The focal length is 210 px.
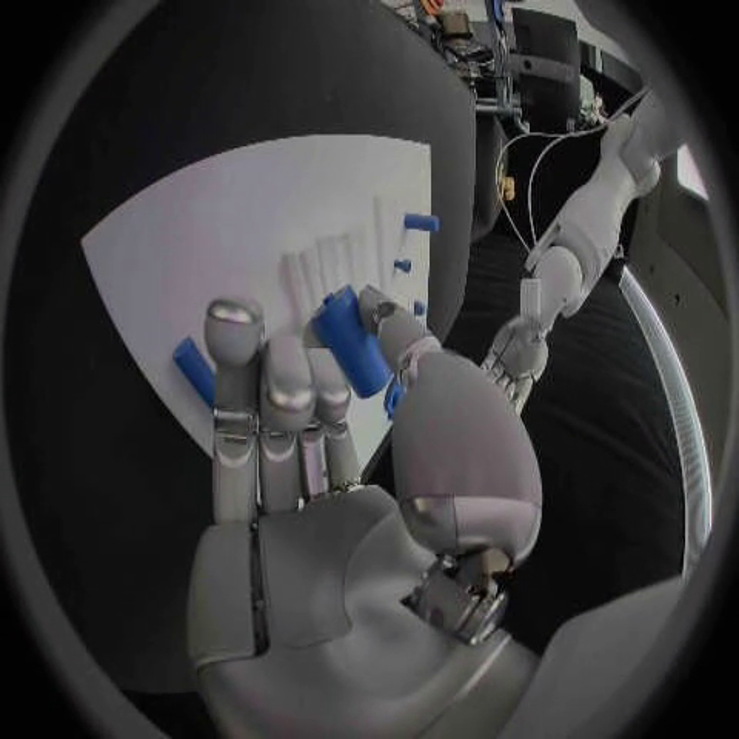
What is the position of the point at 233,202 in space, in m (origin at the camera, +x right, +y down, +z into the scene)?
(-0.080, -0.080, 0.095)

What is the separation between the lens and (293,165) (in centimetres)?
11.5

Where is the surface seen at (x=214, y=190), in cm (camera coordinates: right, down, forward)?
(-8.7, -8.2, 8.4)

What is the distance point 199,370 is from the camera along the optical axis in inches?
3.72

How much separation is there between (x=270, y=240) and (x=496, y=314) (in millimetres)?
1462

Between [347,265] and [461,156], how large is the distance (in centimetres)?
43.1

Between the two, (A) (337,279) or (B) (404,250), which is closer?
(A) (337,279)

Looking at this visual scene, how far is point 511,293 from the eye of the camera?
52.57 inches

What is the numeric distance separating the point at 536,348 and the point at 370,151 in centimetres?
30.9

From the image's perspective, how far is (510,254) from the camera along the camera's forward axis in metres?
1.72

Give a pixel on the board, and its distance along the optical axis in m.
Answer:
(200, 231), 0.086 m

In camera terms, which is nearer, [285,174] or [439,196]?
[285,174]

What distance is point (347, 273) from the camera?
7.52 inches

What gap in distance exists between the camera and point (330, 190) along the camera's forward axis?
14.6 cm

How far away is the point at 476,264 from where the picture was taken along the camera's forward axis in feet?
5.39

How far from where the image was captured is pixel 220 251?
10.0 cm

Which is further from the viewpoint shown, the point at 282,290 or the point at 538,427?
the point at 538,427

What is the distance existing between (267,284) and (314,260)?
44 mm
